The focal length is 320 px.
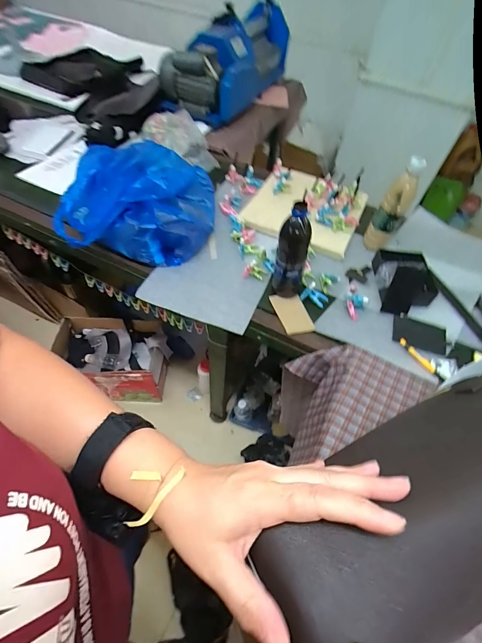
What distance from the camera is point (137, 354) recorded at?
1.25 meters

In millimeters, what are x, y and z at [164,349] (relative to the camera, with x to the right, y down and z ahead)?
(-305, 112, 1265)

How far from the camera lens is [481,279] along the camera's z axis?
35.35 inches

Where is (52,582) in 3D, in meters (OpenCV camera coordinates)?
(-0.094, 0.130, 0.160)

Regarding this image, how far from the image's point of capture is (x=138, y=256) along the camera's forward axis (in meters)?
0.73

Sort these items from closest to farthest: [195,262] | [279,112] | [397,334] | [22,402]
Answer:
[22,402] < [397,334] < [195,262] < [279,112]

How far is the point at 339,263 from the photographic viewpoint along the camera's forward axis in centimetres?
81.2

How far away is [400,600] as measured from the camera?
0.17m

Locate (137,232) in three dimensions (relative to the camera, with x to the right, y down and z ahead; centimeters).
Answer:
(-22.9, -19.5, 70.2)

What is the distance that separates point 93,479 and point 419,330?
27.48 inches

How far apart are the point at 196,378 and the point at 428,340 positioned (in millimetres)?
930

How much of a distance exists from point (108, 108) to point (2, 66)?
0.56 meters

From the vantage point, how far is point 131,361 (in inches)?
49.51

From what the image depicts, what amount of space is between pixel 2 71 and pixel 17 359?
163.4cm

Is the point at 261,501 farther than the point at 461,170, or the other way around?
the point at 461,170

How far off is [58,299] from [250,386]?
2.777 feet

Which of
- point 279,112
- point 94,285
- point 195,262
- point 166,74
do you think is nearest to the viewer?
point 195,262

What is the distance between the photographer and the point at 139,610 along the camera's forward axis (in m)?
0.90

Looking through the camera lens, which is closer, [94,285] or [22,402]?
[22,402]

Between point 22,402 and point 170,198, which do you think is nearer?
point 22,402

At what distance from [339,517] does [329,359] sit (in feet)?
1.61

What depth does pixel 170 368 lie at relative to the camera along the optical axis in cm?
135.7

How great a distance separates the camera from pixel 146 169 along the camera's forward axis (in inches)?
32.94
